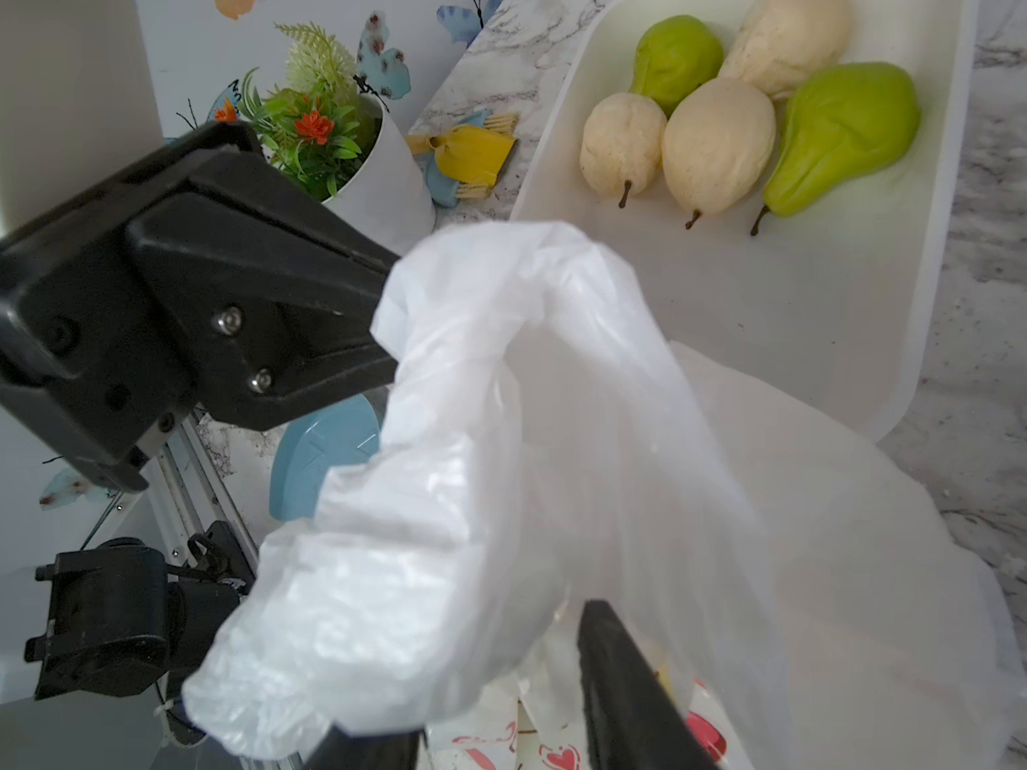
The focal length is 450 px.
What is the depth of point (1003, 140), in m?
0.28
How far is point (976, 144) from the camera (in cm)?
28.8
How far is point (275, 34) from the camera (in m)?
0.50
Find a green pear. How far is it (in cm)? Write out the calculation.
Location: (852, 123)
Opposite edges: (797, 90), (844, 180)
Size in pixels = √((844 - 797)² + (180 - 90)²) = 102 px
Actual size ≈ 6.2 cm
Distance = focal length × actual size / size in pixels = 450 × 6.2 / 102 = 27.4 cm
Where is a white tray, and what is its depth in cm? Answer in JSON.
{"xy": [803, 304], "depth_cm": 29.6}
